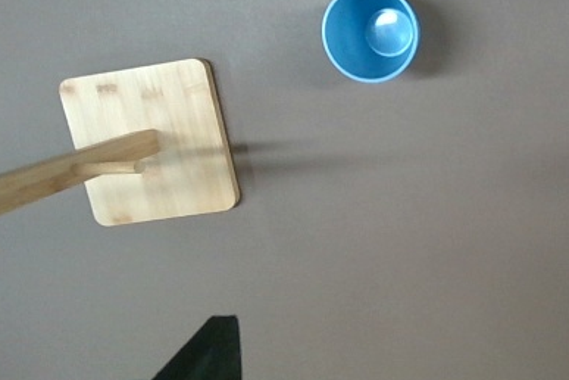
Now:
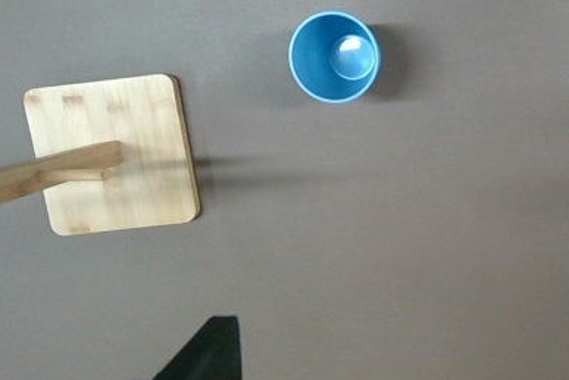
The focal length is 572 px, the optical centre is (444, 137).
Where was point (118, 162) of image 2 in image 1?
[155, 151]
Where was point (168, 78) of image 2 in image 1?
[200, 63]
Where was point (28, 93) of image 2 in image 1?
[63, 84]
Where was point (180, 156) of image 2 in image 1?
[216, 143]
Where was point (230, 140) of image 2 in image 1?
[266, 125]
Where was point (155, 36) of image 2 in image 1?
[184, 19]
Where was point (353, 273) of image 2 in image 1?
[398, 258]
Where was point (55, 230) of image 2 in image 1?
[98, 221]
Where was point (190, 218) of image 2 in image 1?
[230, 206]
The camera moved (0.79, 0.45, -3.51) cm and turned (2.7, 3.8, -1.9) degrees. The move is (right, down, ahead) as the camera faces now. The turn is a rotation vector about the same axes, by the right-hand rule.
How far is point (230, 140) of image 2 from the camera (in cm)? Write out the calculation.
In image 1: (266, 125)
Lens distortion: small
With the camera's turn undone = (266, 125) rotated by (-2.7, -3.8, 1.9) degrees = (224, 145)
Disparity in x = 224 - 230 = -6 px, too small to triangulate
Depth by eye ~ 61.4 cm
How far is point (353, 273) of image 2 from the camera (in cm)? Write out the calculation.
In image 1: (398, 258)
Lens distortion: small
With the camera's turn undone = (398, 258) rotated by (-2.7, -3.8, 1.9) degrees = (354, 285)
Disparity in y = 285 - 273 = 12 px
Pixels from centre = 285 - 137 = 148 px
Depth = (focal length * move down - pixels from centre * move ahead) / disparity = (572 * 0.45 - 148 * (-3.51)) / 12 = (257.4 - (-519.48)) / 12 = 776.88 / 12 = 64.7 cm
